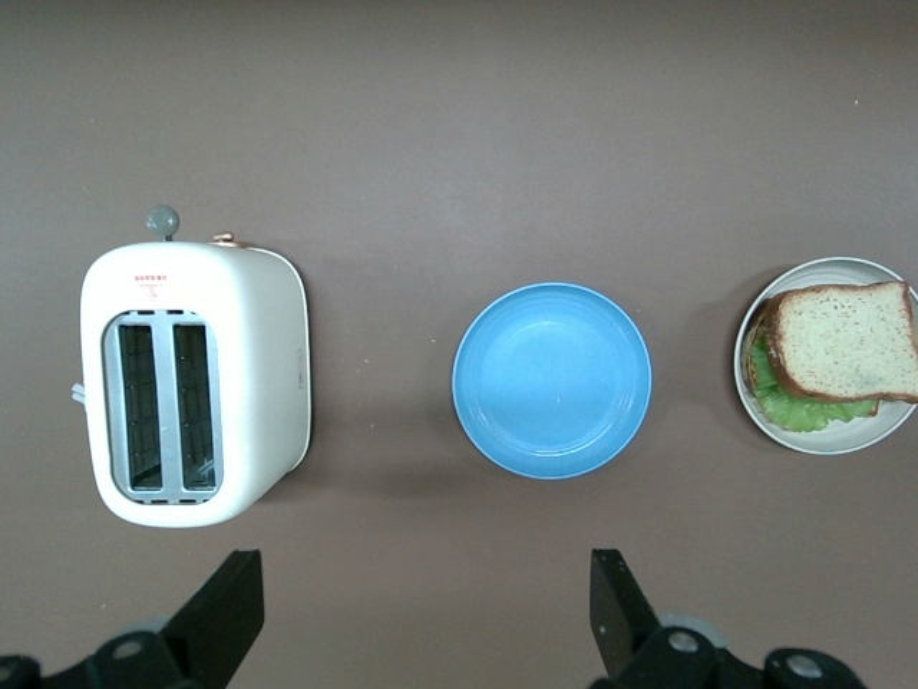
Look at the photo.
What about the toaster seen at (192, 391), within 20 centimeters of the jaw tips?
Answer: No
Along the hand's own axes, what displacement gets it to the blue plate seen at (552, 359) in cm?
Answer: right by 10.1, then up by 1.7, then forward by 41.1
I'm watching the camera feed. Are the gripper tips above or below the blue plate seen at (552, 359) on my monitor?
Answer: Below
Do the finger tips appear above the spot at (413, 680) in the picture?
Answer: Yes
